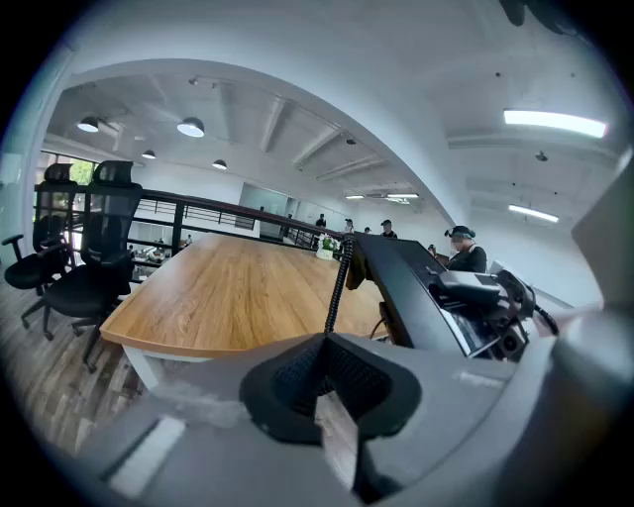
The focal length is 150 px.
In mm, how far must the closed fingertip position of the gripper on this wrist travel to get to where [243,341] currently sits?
244

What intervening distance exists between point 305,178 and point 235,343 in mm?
6793

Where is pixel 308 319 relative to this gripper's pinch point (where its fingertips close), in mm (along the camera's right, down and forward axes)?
(-36, 120, 280)

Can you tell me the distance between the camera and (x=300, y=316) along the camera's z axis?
1.288 ft

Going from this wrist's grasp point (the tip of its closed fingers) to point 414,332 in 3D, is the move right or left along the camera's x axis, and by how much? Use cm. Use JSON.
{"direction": "right", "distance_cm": 7.3}

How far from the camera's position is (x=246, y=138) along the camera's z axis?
13.618 ft

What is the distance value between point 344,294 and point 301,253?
611mm

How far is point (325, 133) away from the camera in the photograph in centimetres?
325.4

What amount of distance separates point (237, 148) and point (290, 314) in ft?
22.18

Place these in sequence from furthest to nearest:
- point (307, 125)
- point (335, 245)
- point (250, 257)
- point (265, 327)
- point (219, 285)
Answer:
point (307, 125) > point (335, 245) > point (250, 257) > point (219, 285) > point (265, 327)

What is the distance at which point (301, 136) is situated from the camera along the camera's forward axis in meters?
3.72

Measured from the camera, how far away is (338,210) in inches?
265.69

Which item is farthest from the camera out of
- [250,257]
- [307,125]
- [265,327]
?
[307,125]

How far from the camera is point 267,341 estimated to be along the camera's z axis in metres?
0.28

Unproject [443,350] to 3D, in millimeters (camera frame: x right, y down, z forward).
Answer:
(102, 77, 89)

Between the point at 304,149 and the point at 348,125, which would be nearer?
the point at 348,125

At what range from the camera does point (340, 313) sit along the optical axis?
467mm

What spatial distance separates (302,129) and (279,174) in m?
2.60

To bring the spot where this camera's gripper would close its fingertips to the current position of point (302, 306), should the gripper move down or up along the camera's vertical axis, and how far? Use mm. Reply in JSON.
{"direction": "down", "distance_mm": 102}

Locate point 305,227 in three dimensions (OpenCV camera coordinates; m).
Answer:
(-0.122, -0.267, 1.365)

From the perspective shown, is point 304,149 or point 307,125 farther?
point 304,149

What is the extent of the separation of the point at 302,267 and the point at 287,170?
623.4cm

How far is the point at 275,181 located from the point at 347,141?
4.01 m

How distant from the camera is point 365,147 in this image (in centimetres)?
332.5

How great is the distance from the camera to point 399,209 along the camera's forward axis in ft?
17.88

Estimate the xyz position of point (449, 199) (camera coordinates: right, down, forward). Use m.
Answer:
(2.833, -1.233, 2.535)
